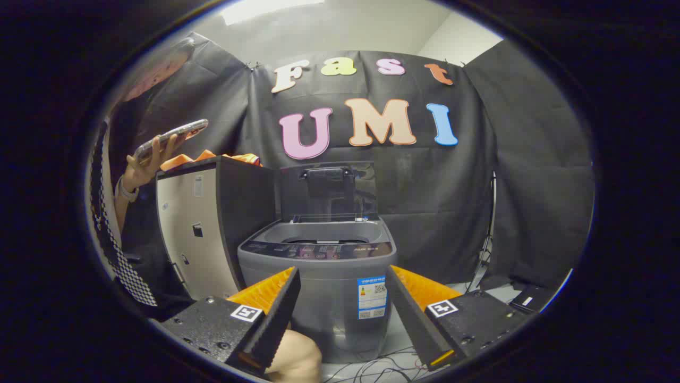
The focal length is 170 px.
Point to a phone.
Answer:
[186,131]

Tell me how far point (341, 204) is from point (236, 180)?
330 mm

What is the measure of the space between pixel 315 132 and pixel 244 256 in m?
0.688

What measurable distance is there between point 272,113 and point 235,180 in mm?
701

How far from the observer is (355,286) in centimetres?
29.5

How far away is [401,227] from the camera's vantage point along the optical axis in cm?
76.1

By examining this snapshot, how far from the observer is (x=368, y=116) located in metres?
0.723

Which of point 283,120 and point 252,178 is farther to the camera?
point 283,120

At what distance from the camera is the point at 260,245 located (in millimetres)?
369

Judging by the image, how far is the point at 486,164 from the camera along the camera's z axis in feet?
2.355

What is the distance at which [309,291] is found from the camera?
0.297 meters

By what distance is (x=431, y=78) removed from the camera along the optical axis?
0.687 metres

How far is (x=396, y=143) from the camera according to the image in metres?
0.726

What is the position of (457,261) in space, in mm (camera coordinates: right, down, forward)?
(634, 406, 771)

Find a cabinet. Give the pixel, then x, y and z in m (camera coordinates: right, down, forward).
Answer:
[210,229], at (-0.317, 0.084, 0.314)

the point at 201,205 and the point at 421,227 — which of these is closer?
the point at 201,205

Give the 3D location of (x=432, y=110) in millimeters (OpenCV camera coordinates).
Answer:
(449, -517, 701)

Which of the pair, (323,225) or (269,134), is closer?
(323,225)

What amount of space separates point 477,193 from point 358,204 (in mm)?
682

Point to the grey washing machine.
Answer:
[319, 276]
